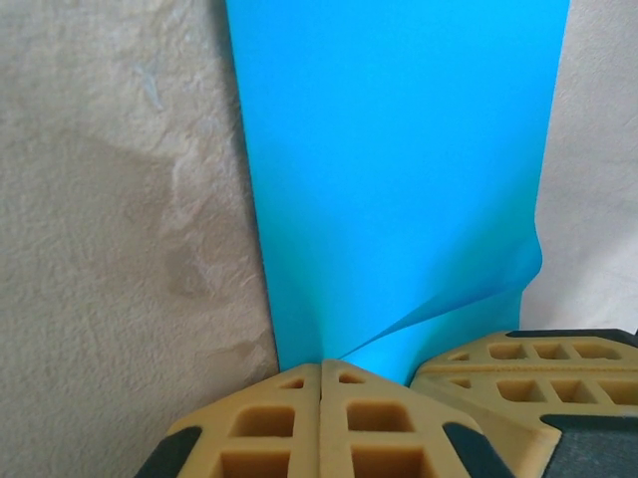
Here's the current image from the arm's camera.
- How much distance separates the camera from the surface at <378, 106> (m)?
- 0.078 m
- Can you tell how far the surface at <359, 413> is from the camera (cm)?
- 7.2 cm
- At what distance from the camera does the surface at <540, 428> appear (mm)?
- 85 mm
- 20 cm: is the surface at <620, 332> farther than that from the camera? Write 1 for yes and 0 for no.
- 0
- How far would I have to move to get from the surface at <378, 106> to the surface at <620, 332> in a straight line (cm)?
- 11.2 cm
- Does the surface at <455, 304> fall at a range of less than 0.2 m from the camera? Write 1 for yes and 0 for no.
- 1
